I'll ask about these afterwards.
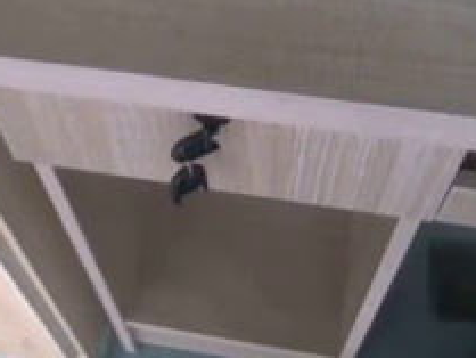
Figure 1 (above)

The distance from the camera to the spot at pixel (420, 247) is 110.1 centimeters.
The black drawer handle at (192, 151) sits 42.2 centimeters from the camera.
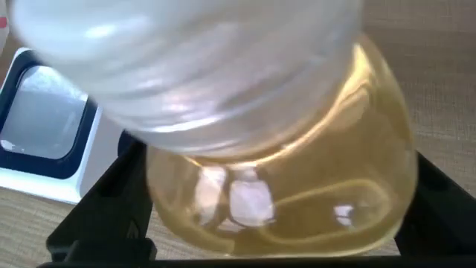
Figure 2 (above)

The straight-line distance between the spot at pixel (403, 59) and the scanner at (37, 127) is 33.1 centimeters.
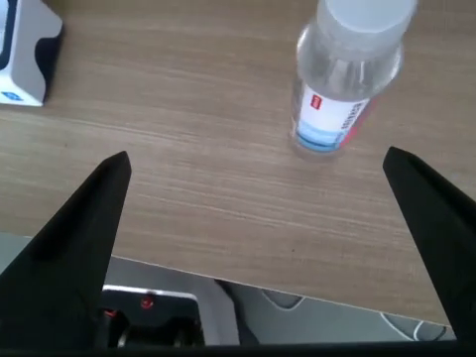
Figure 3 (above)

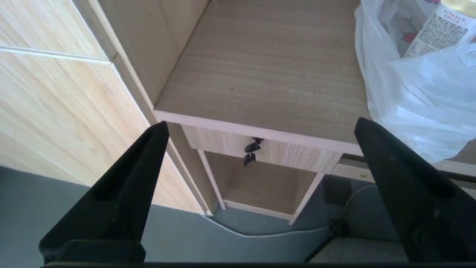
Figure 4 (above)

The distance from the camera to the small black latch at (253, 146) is 40.9 centimeters.
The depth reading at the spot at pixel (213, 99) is 39.4 centimeters.
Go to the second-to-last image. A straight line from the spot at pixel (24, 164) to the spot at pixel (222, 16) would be 29.2 centimeters long.
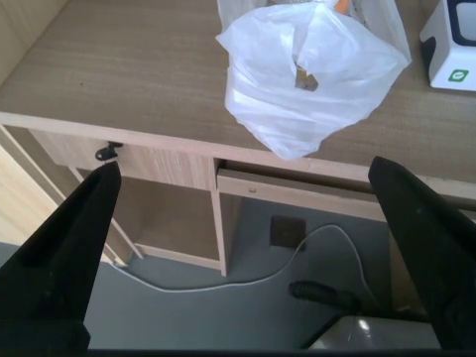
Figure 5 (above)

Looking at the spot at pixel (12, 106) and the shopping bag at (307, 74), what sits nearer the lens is the shopping bag at (307, 74).
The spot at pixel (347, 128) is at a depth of 41.0 centimeters.
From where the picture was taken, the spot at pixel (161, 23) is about 51.4 centimeters away.
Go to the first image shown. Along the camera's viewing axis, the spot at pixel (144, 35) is 38.3 centimeters out.
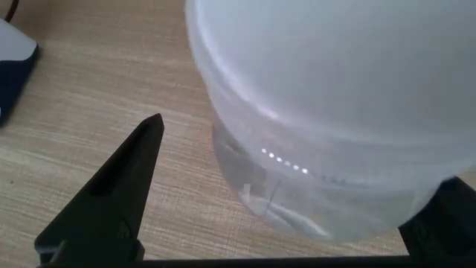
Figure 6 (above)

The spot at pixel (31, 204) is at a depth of 23.3 centimeters.
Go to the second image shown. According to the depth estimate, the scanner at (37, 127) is 18.4 centimeters from the camera.
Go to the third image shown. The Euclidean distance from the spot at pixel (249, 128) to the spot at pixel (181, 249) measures 14.8 centimeters.
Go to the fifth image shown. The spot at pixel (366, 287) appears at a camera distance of 99.3 centimeters.
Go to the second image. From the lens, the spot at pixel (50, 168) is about 16.7 centimeters away.
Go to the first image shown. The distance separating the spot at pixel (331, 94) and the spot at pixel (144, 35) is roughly 10.1 centimeters.
